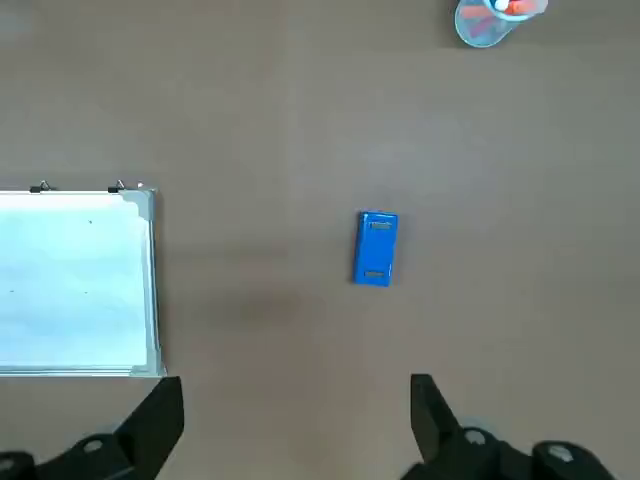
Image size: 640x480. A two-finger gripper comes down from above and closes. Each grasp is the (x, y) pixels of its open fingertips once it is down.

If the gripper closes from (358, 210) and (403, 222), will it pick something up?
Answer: No

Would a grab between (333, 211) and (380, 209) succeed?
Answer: No

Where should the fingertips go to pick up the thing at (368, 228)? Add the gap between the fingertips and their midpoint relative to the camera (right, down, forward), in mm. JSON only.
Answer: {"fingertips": [[349, 244], [397, 249]], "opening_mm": 75, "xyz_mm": [80, 8, 593]}

